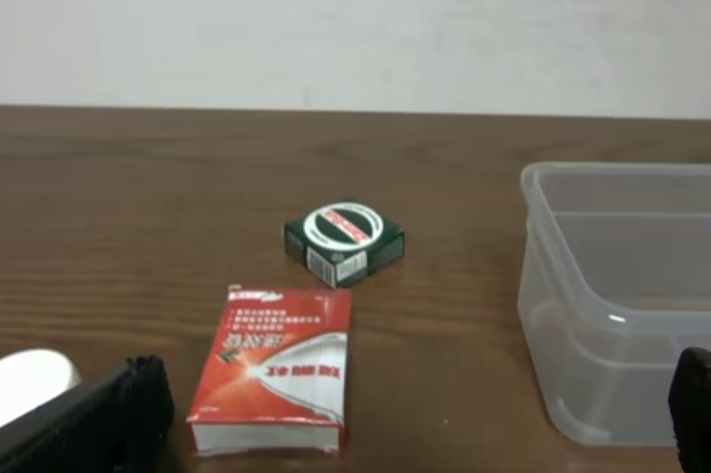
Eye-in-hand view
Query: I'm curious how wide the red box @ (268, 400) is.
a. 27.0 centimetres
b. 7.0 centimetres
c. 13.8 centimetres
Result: b. 7.0 centimetres
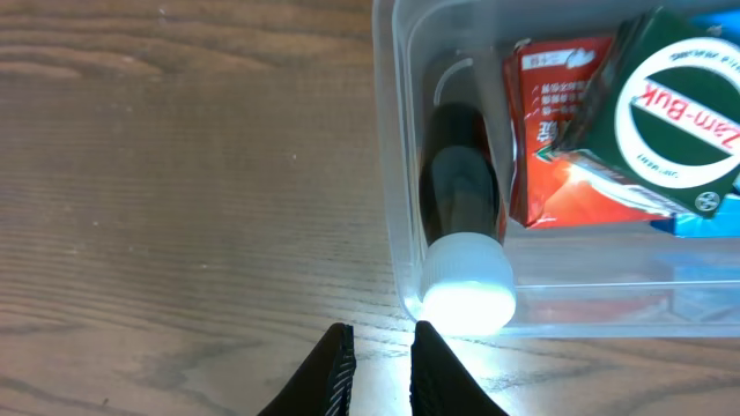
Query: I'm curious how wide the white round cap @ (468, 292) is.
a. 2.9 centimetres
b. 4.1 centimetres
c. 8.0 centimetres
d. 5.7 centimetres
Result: a. 2.9 centimetres
